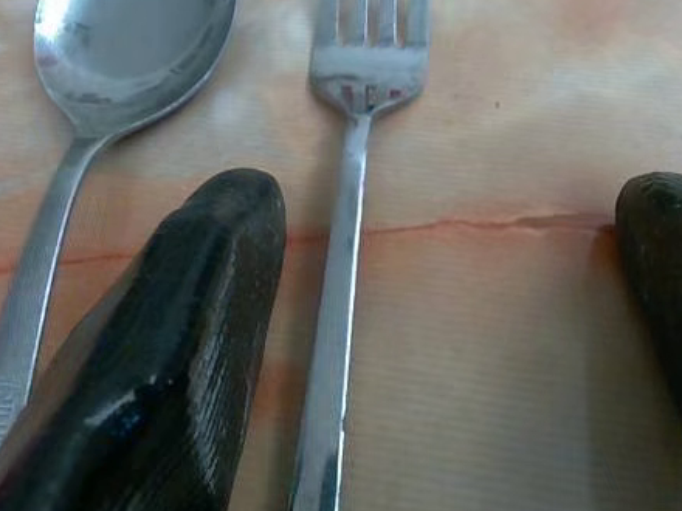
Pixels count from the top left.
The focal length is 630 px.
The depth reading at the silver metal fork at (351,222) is 0.101 m.
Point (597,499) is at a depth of 0.081 m.
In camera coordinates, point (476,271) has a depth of 0.099 m.
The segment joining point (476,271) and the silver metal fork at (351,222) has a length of 0.022 m.
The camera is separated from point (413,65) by 0.117 m.
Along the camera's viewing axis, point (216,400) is 0.068 m out.
